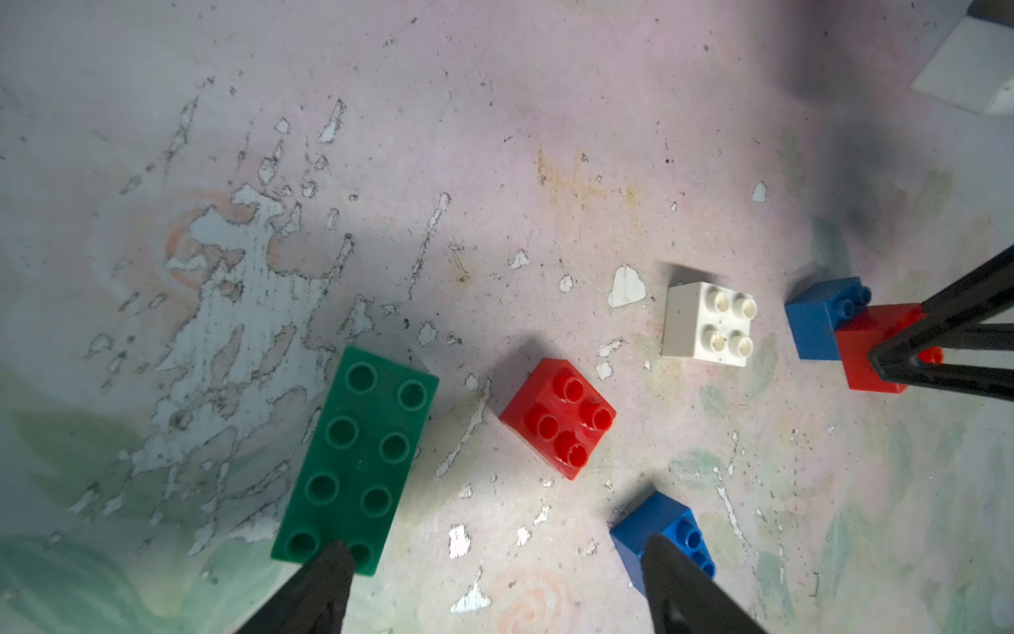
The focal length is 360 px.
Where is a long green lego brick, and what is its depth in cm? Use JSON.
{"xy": [354, 474], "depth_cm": 11.1}
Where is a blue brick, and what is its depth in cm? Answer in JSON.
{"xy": [832, 300], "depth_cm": 17.7}
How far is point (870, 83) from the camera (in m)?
0.217
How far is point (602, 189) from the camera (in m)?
0.159
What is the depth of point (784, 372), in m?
0.196
